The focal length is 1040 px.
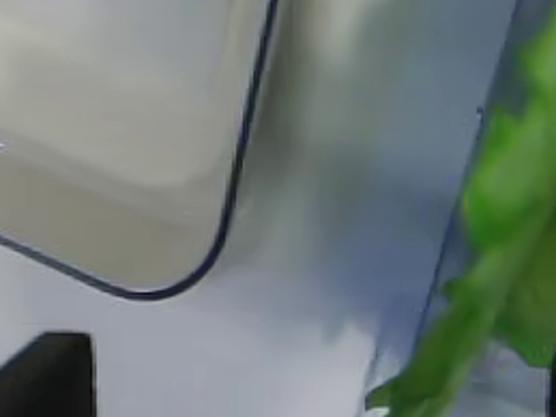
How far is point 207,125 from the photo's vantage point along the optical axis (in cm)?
26.6

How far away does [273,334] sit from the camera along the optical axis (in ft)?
0.913

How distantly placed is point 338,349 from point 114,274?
60 mm

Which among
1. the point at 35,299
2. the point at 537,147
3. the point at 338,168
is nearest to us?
the point at 537,147

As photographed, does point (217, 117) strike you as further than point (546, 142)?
Yes

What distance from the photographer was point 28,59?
0.285 metres

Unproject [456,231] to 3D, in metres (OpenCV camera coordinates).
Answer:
(0.042, 0.005, 0.245)

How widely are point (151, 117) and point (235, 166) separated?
0.045 meters

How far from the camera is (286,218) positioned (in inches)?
10.46

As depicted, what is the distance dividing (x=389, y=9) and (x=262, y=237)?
0.069m

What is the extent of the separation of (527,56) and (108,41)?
166 mm

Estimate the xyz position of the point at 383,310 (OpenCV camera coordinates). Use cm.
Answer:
(2.6, 2.5, 26.0)

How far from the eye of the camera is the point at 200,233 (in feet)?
0.897

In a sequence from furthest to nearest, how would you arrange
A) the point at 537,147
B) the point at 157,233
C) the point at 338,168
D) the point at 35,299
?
the point at 35,299, the point at 157,233, the point at 338,168, the point at 537,147

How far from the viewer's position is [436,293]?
252mm

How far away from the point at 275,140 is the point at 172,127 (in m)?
0.029

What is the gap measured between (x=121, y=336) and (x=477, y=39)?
0.449 ft

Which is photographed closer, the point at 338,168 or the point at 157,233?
the point at 338,168

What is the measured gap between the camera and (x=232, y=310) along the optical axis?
282 millimetres

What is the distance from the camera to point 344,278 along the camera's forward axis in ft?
0.862

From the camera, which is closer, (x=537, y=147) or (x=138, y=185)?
(x=537, y=147)

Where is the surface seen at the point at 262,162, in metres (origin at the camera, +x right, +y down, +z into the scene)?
(-0.004, -0.012, 0.264)

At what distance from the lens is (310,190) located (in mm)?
260
